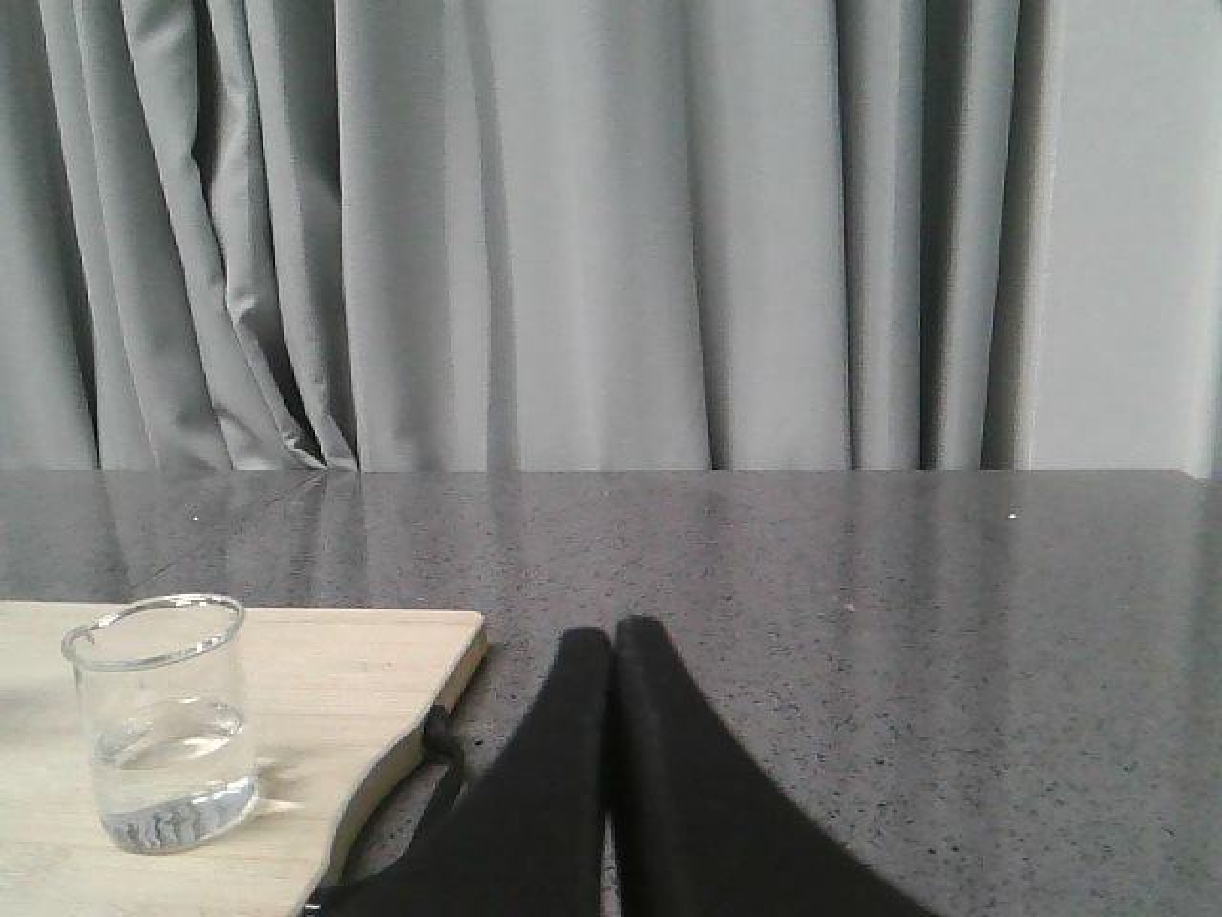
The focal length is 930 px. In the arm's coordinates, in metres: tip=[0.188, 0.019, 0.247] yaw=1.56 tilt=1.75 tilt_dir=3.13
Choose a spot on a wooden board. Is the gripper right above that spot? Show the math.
Wooden board: at (340, 679)
Where the gripper would land: below the picture
Offset right in the picture ≈ -0.117 m
Offset up in the picture ≈ 0.242 m
Picture right, in the arm's axes = (cos(yaw), sin(yaw)) = (cos(1.56), sin(1.56)) = (0.011, 1.000)
Picture up, in the arm's axes = (-sin(yaw), cos(yaw)) = (-1.000, 0.011)
Move = offset right * picture right + offset up * picture up = -0.117 * (0.011, 1.000) + 0.242 * (-1.000, 0.011) = (-0.243, -0.114) m
Target = tip + move = (0.188, 0.019) + (-0.243, -0.114) = (-0.055, -0.095) m
Distance to move = sqrt((-0.243)^2 + (-0.114)^2) = 0.268 m
Lined up (within 0.02 m)? 0.268 >= 0.02, so no
